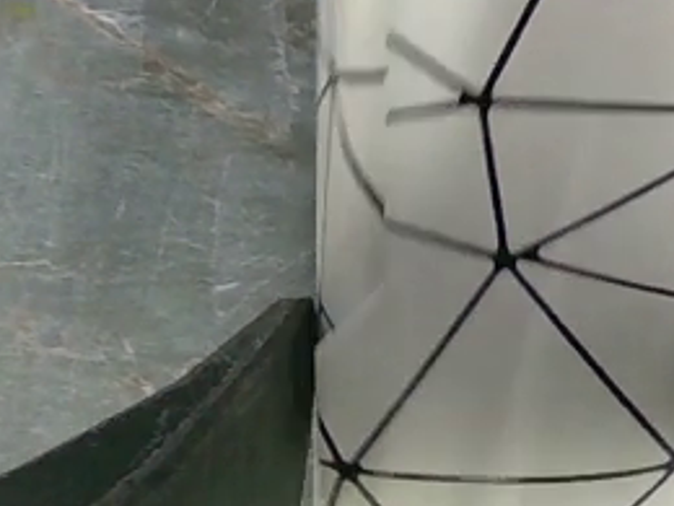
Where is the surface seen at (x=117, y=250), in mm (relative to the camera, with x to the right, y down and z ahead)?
(-37, -1, 183)

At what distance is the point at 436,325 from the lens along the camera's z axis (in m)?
0.13

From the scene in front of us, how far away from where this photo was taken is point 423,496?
142mm

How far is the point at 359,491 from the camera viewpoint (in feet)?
0.47

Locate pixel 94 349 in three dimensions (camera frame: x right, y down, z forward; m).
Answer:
(-0.041, 0.016, 0.188)

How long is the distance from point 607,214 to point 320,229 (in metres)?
0.04

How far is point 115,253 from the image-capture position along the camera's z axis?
0.18 m

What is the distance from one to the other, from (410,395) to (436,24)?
1.95 inches

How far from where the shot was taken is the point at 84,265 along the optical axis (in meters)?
0.18

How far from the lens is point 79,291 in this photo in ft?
0.61

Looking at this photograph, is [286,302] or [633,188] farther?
[286,302]

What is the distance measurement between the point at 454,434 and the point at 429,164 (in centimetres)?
3.8

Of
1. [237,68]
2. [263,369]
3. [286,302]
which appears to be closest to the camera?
[263,369]

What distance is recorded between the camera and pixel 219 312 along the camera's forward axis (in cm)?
18.8

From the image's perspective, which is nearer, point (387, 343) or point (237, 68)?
point (387, 343)

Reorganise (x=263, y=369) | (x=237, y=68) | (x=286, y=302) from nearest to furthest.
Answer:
(x=263, y=369), (x=286, y=302), (x=237, y=68)

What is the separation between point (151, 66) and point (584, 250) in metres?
0.08

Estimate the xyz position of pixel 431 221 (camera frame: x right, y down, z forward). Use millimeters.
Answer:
(12, -4, 130)

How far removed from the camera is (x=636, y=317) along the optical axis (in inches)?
5.20

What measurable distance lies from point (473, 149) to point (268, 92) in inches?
2.45

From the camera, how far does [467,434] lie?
0.454 feet

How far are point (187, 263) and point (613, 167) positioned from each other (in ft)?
0.28
